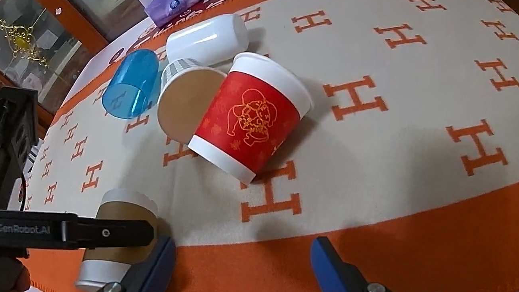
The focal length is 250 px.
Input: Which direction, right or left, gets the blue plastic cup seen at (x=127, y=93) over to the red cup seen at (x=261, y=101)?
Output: right
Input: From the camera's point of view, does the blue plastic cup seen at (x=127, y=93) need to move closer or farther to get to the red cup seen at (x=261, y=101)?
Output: closer
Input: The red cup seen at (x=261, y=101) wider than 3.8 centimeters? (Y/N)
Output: Y
